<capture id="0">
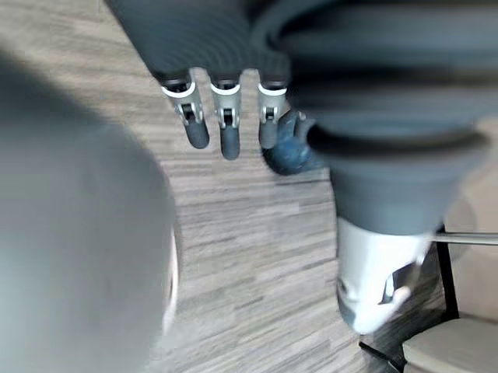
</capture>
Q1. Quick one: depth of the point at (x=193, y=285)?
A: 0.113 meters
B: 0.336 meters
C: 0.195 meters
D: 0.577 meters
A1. D

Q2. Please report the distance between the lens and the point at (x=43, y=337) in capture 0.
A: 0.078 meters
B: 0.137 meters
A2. A

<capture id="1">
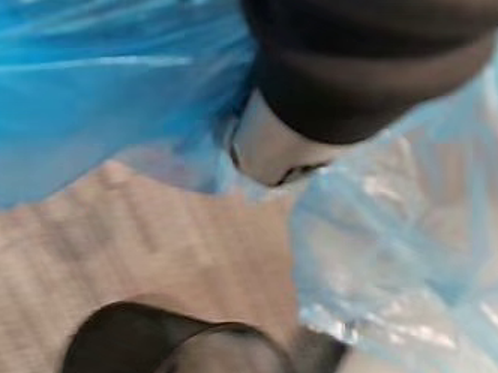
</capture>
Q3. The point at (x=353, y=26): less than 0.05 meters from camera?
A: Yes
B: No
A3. B

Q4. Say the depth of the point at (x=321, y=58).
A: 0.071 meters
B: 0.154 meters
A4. A

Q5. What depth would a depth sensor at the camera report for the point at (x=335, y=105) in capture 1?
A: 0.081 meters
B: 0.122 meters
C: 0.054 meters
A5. A

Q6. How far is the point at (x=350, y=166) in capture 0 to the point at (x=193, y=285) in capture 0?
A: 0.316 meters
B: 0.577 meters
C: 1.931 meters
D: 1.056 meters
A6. B

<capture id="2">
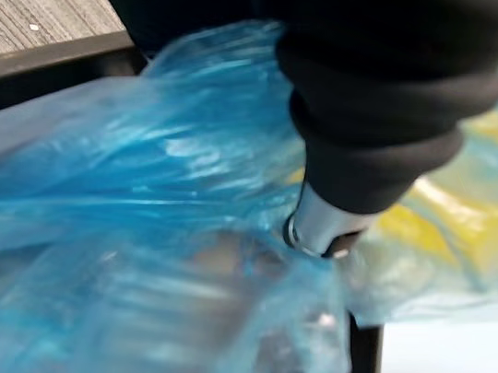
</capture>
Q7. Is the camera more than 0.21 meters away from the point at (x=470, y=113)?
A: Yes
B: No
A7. B

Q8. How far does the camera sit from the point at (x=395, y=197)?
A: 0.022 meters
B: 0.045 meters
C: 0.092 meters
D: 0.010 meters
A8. C

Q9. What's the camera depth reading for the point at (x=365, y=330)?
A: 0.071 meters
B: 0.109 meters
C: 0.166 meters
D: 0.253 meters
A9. C

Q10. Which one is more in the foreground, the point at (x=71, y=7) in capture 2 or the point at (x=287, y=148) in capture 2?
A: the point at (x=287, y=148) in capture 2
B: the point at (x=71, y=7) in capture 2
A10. A

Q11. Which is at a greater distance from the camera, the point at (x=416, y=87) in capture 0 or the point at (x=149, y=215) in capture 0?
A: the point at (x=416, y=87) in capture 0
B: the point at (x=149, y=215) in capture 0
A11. B

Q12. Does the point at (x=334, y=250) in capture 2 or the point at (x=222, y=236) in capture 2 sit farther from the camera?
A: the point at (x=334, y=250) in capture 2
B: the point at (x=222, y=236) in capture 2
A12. B

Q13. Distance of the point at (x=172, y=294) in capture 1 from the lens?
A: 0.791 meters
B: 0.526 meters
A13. A

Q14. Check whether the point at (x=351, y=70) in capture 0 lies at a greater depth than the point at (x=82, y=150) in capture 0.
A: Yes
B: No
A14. B

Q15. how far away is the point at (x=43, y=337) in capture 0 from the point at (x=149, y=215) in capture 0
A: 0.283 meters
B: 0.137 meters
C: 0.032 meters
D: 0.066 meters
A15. D

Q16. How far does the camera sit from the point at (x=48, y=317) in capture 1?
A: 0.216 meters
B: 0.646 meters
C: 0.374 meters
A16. B

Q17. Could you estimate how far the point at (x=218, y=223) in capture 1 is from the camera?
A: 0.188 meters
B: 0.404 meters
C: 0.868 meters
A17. C

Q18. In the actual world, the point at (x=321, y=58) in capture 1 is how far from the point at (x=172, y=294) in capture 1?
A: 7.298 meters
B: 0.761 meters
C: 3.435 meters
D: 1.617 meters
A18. B

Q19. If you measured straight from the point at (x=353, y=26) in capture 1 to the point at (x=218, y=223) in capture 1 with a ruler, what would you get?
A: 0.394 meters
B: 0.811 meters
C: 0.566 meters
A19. B

